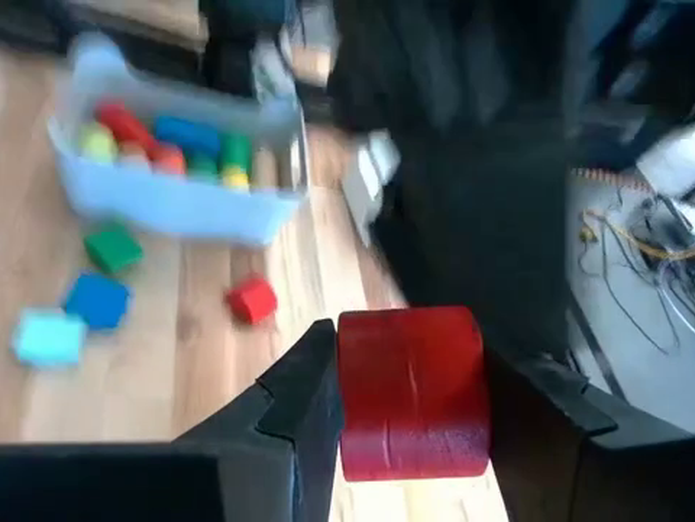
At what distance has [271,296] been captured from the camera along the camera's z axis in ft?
1.331

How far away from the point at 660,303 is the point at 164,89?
2.708m

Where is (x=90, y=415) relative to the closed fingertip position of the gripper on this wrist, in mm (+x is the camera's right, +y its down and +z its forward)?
(-183, 83, 204)

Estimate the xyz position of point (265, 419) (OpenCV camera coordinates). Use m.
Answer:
(-0.011, 0.022, 0.064)

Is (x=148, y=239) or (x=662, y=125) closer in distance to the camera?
(x=662, y=125)

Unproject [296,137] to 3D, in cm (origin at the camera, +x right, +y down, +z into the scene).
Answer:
(-5.1, -12.4, 47.4)

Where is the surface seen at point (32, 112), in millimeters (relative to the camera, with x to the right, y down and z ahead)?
(-286, -135, 434)

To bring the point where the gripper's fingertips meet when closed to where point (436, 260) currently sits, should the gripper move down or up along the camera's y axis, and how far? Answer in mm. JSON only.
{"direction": "up", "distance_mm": 19}

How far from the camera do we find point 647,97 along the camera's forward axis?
5.73 inches

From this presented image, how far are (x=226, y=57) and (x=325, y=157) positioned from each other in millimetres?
153

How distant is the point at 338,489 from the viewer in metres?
0.350

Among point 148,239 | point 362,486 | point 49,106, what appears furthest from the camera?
point 49,106

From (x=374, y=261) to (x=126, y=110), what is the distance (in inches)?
10.93

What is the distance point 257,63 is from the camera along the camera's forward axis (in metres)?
0.525

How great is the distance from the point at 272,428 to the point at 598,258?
2.696 metres

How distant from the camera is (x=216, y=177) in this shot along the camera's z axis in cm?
44.6

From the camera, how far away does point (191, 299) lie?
39.1cm

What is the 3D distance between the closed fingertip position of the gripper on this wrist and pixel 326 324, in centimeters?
1.9

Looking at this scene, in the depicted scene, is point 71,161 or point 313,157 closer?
point 71,161

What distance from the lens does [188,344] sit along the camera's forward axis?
368 mm

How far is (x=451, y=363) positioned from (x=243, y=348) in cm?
31.6

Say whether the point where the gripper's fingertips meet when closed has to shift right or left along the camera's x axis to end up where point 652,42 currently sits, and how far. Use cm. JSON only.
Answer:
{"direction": "right", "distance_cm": 7.5}

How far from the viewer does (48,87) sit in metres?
0.458

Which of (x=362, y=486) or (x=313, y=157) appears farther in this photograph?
(x=313, y=157)

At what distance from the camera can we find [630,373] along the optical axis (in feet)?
6.500

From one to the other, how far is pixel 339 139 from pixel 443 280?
49.7cm

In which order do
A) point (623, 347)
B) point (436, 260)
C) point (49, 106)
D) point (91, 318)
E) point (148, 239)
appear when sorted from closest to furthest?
point (436, 260)
point (91, 318)
point (148, 239)
point (49, 106)
point (623, 347)
